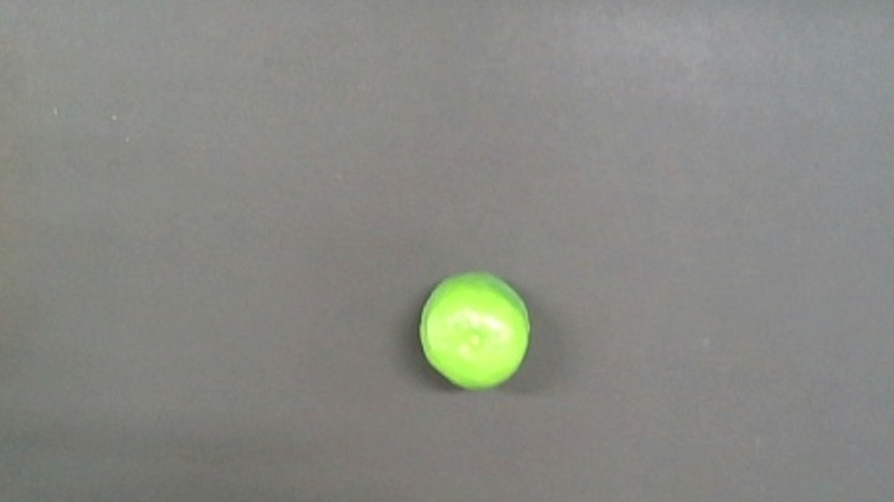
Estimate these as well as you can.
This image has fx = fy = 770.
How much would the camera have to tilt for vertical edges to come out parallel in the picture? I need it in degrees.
Approximately 87°.
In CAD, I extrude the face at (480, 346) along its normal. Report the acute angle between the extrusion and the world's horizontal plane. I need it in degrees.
Approximately 89°.
